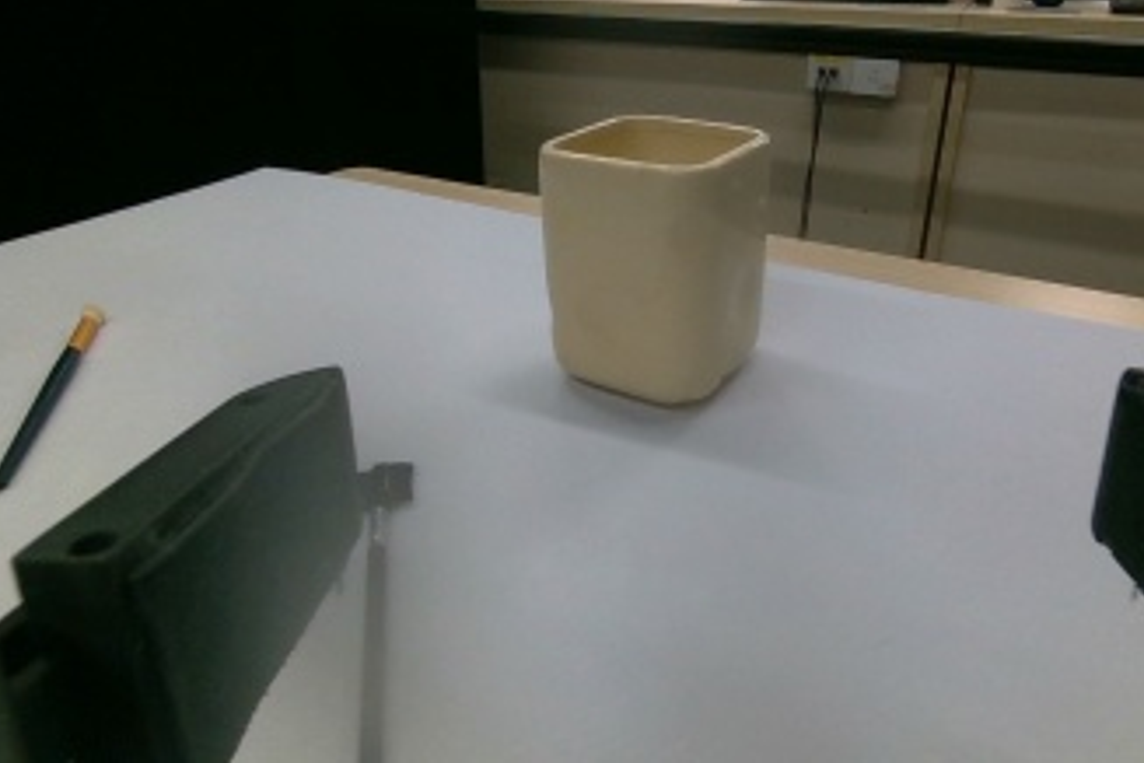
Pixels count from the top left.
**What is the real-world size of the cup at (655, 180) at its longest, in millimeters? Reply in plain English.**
The object referred to as the cup at (655, 180) is roughly 136 millimeters long.

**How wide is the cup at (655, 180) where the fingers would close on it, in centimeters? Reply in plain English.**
Edge to edge, the cup at (655, 180) spans 9.7 centimeters.

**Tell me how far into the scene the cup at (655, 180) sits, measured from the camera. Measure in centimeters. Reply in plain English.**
In camera coordinates, the cup at (655, 180) has a depth of 28.8 centimeters.

